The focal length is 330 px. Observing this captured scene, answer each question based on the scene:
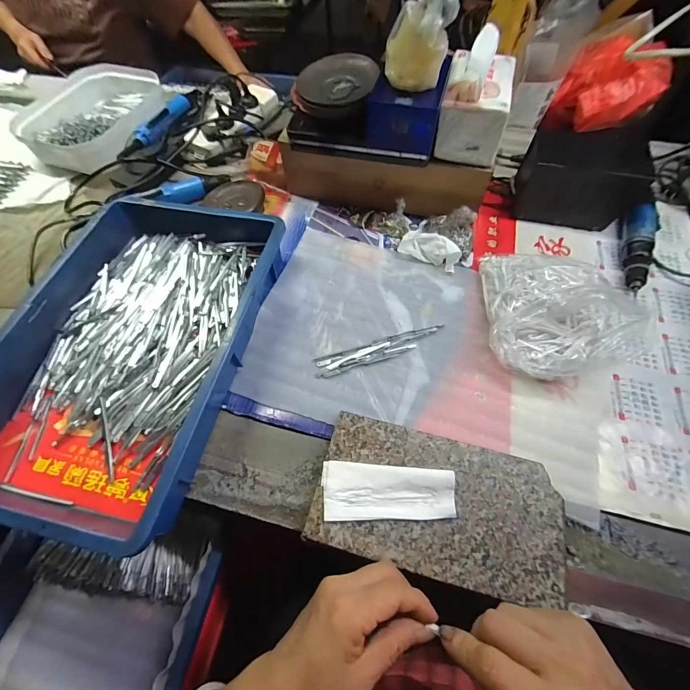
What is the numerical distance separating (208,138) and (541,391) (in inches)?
29.48

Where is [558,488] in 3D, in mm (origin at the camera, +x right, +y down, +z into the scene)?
(237, 159, 367)

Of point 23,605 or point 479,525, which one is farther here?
point 23,605

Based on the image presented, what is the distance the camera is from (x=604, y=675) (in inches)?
7.70

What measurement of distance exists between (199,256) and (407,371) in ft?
1.186

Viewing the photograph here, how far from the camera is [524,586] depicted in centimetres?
30.0

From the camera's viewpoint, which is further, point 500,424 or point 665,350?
point 665,350

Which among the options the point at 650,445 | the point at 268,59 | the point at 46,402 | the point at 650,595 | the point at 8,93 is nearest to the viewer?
the point at 650,595

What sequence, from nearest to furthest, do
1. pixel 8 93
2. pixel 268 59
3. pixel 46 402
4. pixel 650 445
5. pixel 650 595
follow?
pixel 650 595
pixel 650 445
pixel 46 402
pixel 8 93
pixel 268 59

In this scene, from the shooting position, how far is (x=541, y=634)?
212 mm

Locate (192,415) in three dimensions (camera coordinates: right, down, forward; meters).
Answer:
(-0.158, 0.073, 0.343)

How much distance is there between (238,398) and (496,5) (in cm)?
91.4

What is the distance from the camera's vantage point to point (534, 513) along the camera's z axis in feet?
1.079

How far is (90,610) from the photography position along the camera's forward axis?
1.508 ft

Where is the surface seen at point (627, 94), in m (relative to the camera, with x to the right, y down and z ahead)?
(0.535, -0.474, 0.627)

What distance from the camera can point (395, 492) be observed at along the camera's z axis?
1.105 ft

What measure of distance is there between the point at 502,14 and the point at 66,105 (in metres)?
0.925

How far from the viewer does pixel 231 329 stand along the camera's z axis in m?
0.394

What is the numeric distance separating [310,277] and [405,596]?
0.415 metres

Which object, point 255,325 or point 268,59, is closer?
point 255,325

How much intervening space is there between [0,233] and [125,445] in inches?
20.73

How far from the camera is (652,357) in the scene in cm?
45.6

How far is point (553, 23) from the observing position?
2.474 feet
